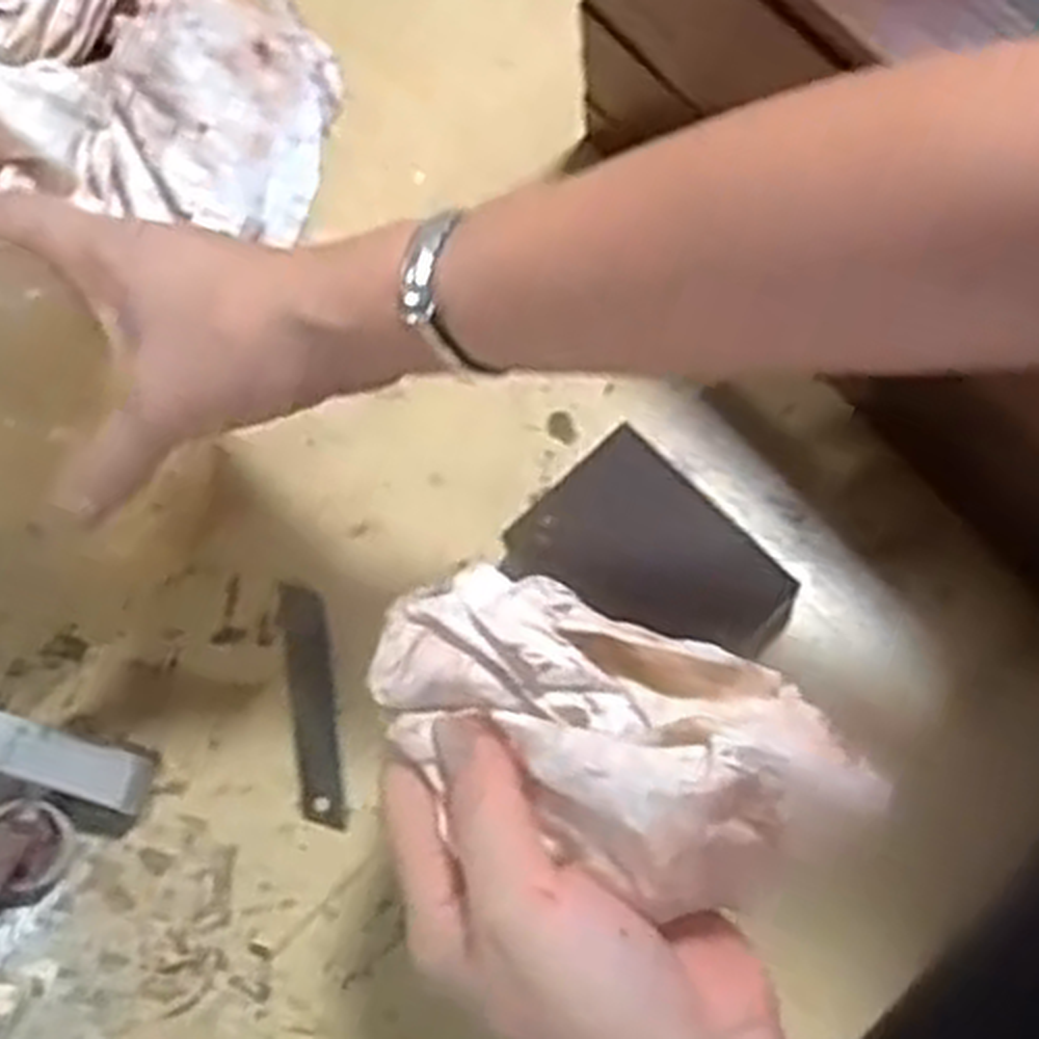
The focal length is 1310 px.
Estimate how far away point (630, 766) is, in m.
0.33
